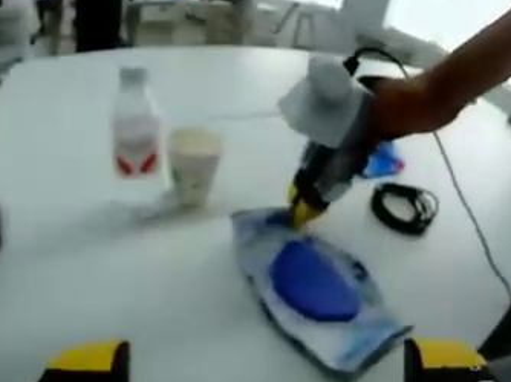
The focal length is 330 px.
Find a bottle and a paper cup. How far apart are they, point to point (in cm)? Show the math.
Bottle: at (136, 123), depth ≈ 29.1 cm
Paper cup: at (193, 150), depth ≈ 34.8 cm
Offset in the image plane ≈ 4.9 cm
Depth offset = 34.8 − 29.1 = 5.7 cm
Total distance = √(offset in the image plane² + depth offset²) = √(4.9² + 5.7²) = 7.5 cm
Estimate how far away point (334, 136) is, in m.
0.290
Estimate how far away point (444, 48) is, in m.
2.247
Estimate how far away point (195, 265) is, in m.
0.327
